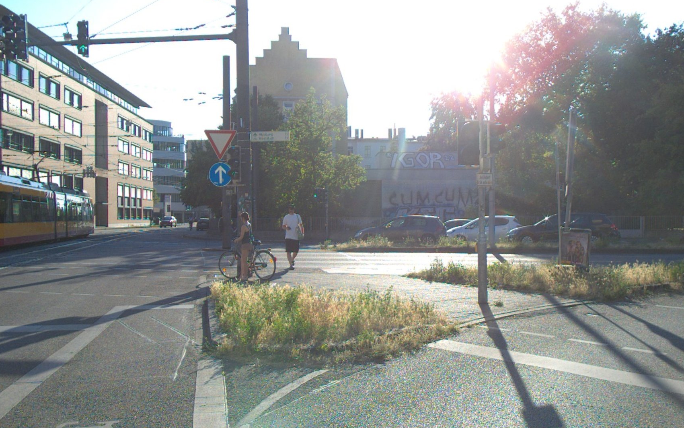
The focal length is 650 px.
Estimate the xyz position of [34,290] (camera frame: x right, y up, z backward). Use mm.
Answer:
(-6510, -1534, -13928)

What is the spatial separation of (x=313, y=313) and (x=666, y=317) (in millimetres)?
5811

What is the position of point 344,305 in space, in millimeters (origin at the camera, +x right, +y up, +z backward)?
(31, -1349, -10059)

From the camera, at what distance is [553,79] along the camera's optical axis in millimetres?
61418

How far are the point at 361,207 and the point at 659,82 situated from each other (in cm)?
2541

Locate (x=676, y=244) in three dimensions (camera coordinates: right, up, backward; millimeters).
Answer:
(12326, -1055, -23599)

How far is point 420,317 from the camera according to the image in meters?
9.24

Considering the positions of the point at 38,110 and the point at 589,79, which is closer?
the point at 589,79

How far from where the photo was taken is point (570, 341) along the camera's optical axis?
8.01 metres

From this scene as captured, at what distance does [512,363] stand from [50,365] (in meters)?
4.86

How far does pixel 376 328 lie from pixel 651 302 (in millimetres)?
6215

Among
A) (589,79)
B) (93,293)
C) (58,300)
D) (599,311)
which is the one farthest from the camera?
(589,79)

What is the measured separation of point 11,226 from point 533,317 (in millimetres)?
26755

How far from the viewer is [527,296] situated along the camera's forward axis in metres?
12.1

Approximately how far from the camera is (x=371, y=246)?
25764mm

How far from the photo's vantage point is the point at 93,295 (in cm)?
1319

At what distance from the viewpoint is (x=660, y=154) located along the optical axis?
3960 centimetres

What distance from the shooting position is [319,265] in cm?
2001

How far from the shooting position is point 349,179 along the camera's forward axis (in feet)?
151

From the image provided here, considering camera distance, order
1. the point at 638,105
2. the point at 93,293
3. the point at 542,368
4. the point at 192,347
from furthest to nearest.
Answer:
1. the point at 638,105
2. the point at 93,293
3. the point at 192,347
4. the point at 542,368

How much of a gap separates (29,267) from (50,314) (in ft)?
35.6

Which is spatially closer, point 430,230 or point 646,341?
point 646,341

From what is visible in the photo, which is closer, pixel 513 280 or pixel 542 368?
pixel 542 368
